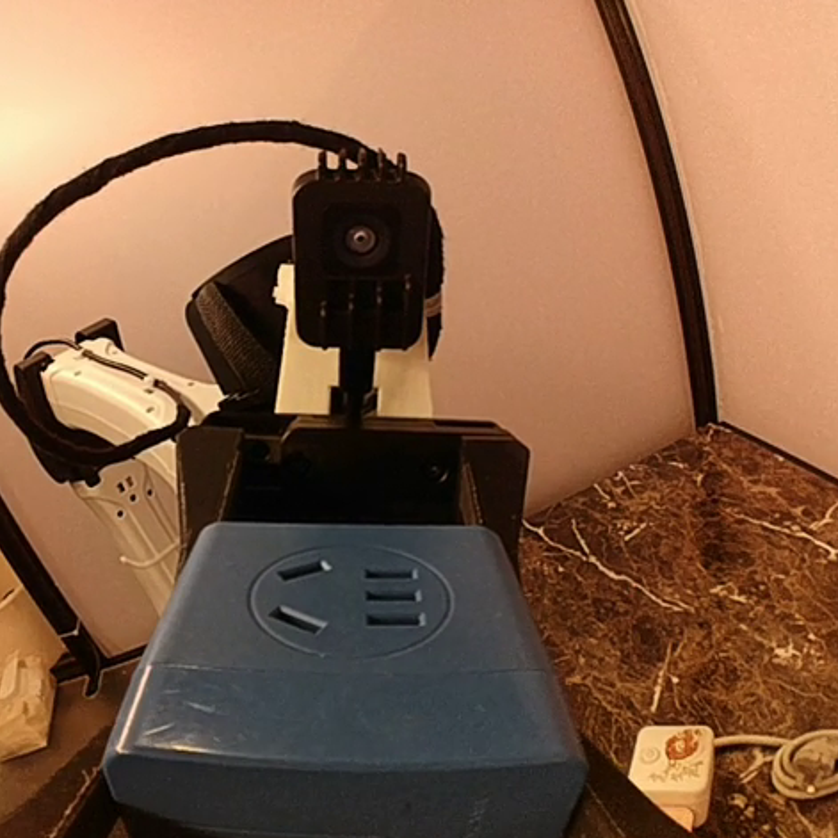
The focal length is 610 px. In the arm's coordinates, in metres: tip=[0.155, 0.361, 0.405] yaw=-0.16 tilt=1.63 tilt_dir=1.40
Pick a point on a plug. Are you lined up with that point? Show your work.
Plug: pixel (673, 757)
Going straight down, the gripper lands at: (341, 737)
Offset right in the image ≈ 0.129 m
Offset up in the image ≈ 0.156 m (measured in the arm's xy plane; from this camera angle, the point appears below the landing spot)
Image right, in the arm's axes = (cos(yaw), sin(yaw)) = (cos(-0.16), sin(-0.16)) = (0.987, -0.159)
Image up, in the arm's axes = (-sin(yaw), cos(yaw)) = (0.159, 0.987)
Move = offset right × image right + offset up × image up = 0.129 × (0.987, -0.159) + 0.156 × (0.159, 0.987) = (0.152, 0.133) m
Target = tip + move = (0.155, 0.361) + (0.152, 0.133) = (0.307, 0.494) m
Distance to move = √(0.152² + 0.133²) = 0.202 m
Lined up (within 0.02 m)? 0.202 ≥ 0.02, so no
